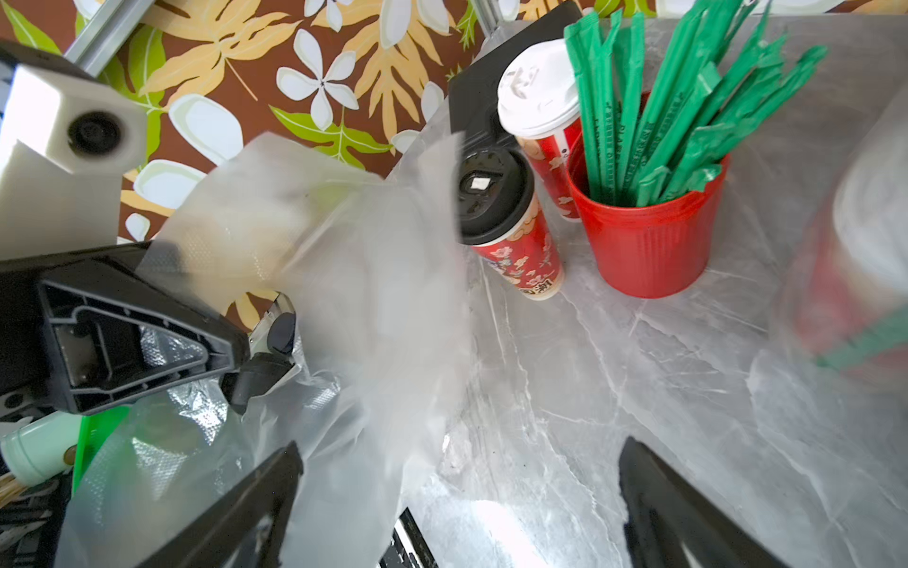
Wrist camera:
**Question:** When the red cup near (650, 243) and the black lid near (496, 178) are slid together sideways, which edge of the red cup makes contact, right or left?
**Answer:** Left

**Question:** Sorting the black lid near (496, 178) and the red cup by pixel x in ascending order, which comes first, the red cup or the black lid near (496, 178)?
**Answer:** The black lid

